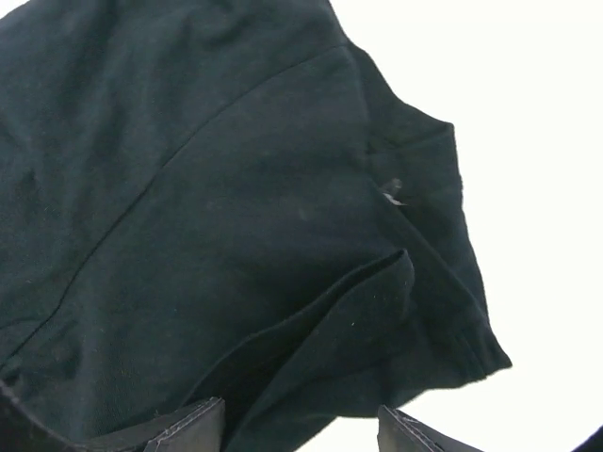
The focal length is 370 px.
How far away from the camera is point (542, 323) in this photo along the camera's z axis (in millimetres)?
210

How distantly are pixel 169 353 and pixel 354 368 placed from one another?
3.48 inches

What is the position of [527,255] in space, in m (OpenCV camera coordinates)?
(0.124, 0.017, 0.201)

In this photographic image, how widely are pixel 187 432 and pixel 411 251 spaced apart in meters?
0.126

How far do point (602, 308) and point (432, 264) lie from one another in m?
0.119

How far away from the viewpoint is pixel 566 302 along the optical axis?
0.209m

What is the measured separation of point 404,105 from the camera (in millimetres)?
182

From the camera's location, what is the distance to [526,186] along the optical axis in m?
0.193

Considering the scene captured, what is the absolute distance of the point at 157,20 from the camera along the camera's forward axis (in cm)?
16.8

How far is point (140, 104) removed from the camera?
16.7cm

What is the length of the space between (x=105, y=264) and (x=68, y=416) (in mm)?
77

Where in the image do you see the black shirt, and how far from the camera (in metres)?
[236, 217], 0.170 metres

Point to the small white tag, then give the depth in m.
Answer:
(390,196), 0.182 m

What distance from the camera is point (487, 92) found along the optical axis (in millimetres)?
179

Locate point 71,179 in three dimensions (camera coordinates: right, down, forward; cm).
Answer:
(-10.4, -2.1, 16.7)

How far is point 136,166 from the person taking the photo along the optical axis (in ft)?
0.549
